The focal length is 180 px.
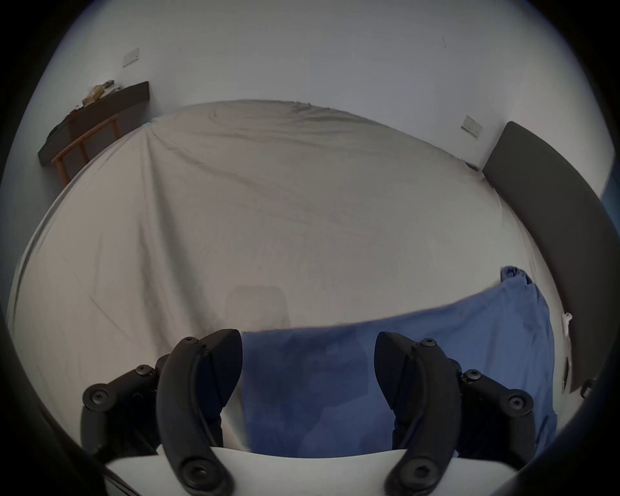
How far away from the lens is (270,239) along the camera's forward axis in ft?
0.61

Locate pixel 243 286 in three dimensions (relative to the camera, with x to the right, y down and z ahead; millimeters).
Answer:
(-57, 33, 149)

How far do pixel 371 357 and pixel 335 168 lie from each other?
300 millimetres

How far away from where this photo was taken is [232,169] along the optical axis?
0.26 metres

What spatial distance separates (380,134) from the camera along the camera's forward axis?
59.3 cm

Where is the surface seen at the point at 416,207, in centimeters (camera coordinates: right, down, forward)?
(18.7, -7.3, 28.4)

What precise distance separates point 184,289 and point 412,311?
0.709ft

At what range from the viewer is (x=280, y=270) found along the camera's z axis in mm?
166

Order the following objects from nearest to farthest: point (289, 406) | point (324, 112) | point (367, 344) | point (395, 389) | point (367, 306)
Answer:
point (395, 389), point (289, 406), point (367, 344), point (367, 306), point (324, 112)

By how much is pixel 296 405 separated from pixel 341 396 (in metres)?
0.03

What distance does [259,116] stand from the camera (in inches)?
19.79

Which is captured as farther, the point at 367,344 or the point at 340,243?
the point at 340,243

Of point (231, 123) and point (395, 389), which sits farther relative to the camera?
point (231, 123)

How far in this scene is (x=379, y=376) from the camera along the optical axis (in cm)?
8.2

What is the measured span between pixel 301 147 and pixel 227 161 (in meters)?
0.16

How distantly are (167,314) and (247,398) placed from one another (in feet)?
0.30

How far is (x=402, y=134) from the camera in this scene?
0.74 meters

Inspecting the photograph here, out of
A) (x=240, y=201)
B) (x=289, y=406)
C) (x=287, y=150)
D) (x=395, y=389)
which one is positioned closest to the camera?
(x=395, y=389)

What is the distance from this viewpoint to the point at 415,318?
0.15m

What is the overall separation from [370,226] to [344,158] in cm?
20.4

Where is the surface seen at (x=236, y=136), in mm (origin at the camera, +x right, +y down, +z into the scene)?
(-175, -268, 362)

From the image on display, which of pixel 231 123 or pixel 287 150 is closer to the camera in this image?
pixel 287 150

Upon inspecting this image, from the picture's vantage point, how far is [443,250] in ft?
0.74
